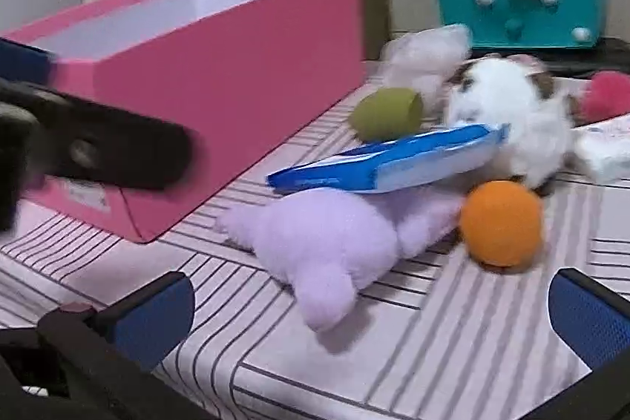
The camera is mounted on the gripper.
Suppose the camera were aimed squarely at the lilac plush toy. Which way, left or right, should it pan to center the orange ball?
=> Right.
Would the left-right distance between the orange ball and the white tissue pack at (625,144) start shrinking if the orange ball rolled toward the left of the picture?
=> No.
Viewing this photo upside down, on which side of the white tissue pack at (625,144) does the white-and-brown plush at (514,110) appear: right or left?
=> Right.
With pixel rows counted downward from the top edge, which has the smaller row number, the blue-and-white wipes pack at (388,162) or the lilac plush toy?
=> The blue-and-white wipes pack.
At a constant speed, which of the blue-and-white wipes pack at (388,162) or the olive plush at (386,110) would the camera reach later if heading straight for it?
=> The olive plush.
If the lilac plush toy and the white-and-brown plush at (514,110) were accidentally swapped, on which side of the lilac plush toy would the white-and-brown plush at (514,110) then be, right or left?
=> Left.
